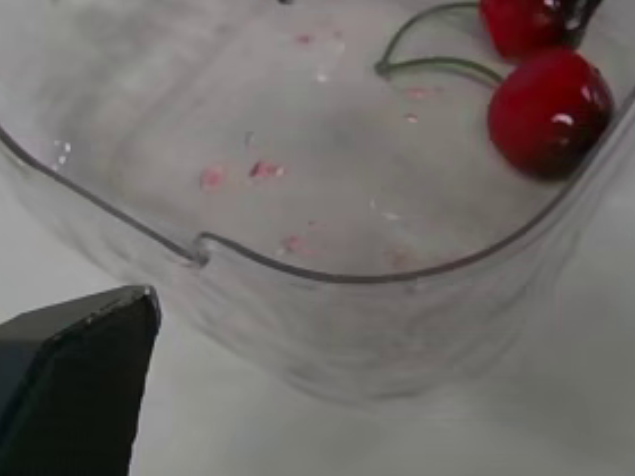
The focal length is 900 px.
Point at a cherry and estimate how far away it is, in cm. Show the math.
Position in the image: (549, 112)
Edges: (505, 158), (595, 68)
Size in the image = √((595 − 505)² + (158 − 68)²) = 127 px
True size ≈ 3.1 cm
Depth = focal length × true size / size in the image = 900 × 3.1 / 127 = 22.0 cm
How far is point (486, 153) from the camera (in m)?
0.24
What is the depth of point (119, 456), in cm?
8.5
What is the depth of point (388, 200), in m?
0.23
